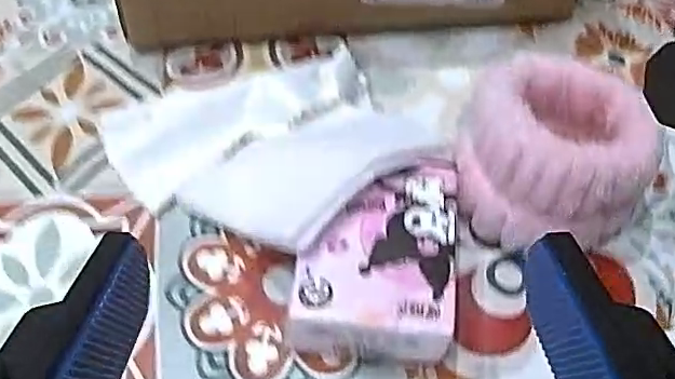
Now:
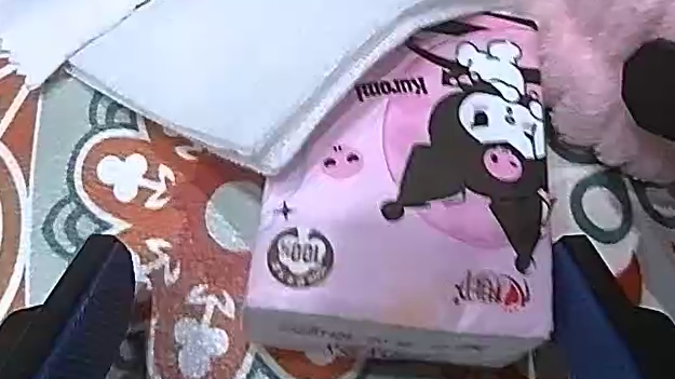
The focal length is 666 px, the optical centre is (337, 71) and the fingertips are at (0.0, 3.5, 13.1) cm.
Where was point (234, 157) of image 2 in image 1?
[279, 246]
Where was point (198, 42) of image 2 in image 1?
[255, 184]
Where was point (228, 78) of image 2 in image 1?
[273, 202]
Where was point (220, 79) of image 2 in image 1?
[269, 203]
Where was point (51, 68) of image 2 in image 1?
[162, 202]
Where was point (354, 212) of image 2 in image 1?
[344, 270]
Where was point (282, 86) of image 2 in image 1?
[304, 206]
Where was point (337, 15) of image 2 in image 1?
[335, 166]
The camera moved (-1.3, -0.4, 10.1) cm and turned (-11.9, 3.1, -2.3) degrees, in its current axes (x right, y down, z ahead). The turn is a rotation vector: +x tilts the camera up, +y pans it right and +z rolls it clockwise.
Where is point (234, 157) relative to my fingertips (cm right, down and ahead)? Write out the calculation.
Match in image 1: (279, 246)
Lens distortion: too large to triangulate
Estimated depth ≈ 11.2 cm
Right of the camera = (x - centre x) * depth / focal length = (234 - 337) * 11.2 / 666 = -1.7 cm
Down from the camera = (y - centre y) * depth / focal length = (157 - 71) * 11.2 / 666 = 1.4 cm
Offset = (right, down, depth) - fingertips = (-1.7, 1.4, 11.2) - (0.0, 3.5, 13.1) = (-1.7, -2.1, -1.9) cm
Would the fingertips close on that exact spot? no
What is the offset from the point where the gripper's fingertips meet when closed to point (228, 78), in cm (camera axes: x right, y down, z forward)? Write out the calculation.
Match in image 1: (273, 202)
Lens distortion: too large to triangulate
Estimated depth ≈ 12.6 cm
Right of the camera = (x - centre x) * depth / focal length = (228 - 337) * 12.6 / 666 = -2.1 cm
Down from the camera = (y - centre y) * depth / focal length = (78 - 71) * 12.6 / 666 = 0.1 cm
Offset = (right, down, depth) - fingertips = (-2.1, 0.1, 12.6) - (0.0, 3.5, 13.1) = (-2.1, -3.4, -0.5) cm
Would the fingertips close on that exact spot? no
